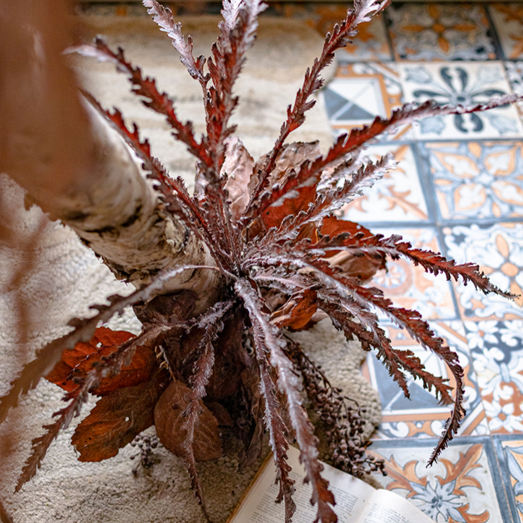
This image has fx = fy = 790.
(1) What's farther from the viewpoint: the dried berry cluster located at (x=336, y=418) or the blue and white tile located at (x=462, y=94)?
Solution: Looks like the blue and white tile.
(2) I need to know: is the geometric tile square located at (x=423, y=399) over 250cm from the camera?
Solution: no
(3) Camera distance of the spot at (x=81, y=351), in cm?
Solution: Somewhere near 103.5cm.
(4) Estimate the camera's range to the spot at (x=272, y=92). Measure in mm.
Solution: Maybe 1636mm.
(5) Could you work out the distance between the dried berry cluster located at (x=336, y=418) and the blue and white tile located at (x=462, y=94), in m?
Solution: I get 0.826m.
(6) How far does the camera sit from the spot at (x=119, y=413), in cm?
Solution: 107.7cm, roughly.
